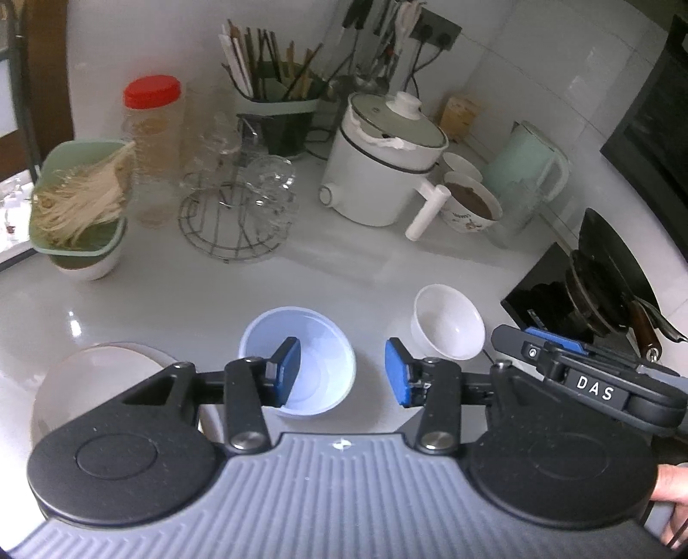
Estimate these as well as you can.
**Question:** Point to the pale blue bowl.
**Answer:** <318, 357>

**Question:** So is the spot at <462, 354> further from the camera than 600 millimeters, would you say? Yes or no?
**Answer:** no

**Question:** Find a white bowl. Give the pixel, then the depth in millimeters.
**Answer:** <447, 320>, 479 millimeters

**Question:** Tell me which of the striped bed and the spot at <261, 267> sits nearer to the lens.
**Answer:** no striped bed in this image

